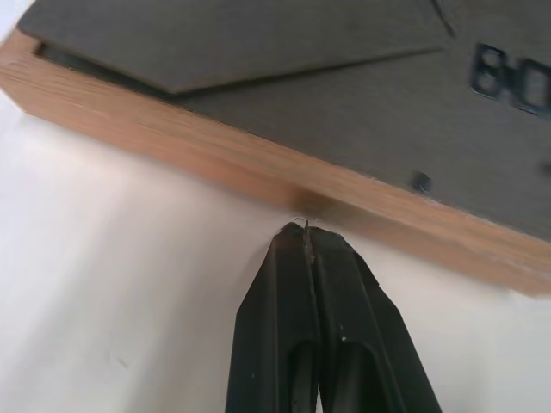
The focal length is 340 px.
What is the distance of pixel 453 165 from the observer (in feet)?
0.289

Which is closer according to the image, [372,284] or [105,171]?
[372,284]

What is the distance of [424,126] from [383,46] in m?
0.025

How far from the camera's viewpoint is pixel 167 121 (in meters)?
0.081

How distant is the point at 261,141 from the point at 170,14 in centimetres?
4.0

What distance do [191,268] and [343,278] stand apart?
0.156 ft

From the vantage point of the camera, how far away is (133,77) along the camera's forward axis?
0.264 ft

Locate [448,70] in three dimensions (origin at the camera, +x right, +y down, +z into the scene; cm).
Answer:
(4.9, -3.9, 9.5)

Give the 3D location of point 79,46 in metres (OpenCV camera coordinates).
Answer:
(-0.047, -0.038, 0.080)

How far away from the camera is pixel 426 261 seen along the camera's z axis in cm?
10.1

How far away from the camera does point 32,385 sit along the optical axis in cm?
8.4

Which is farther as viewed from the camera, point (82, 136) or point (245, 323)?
point (82, 136)

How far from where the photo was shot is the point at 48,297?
90mm

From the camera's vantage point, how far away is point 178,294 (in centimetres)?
9.4

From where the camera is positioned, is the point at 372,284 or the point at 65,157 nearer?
the point at 372,284

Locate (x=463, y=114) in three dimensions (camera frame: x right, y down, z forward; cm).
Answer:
(5.2, -2.6, 9.3)

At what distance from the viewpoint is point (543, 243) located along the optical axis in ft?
0.278

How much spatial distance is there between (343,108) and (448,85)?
0.033 meters

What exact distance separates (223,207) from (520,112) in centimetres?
9.0

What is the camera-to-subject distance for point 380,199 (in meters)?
0.083

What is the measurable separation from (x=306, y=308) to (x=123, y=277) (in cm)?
5.8
